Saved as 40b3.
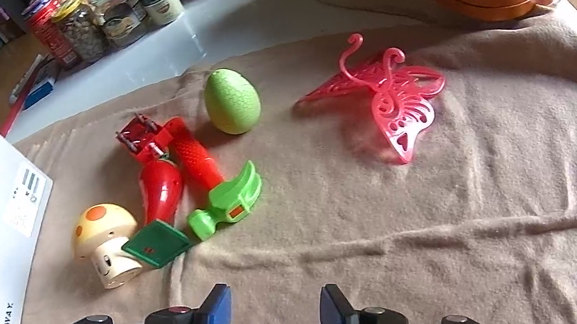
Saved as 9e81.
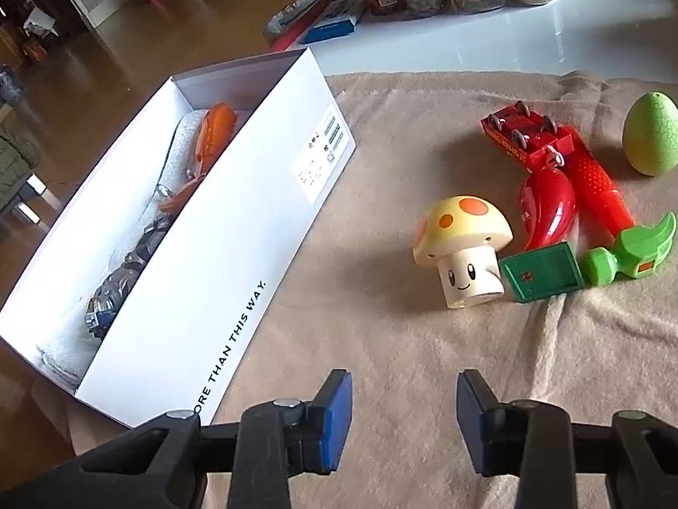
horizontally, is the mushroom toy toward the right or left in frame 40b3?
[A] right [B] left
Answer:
B
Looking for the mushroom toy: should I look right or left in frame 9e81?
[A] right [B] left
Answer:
A
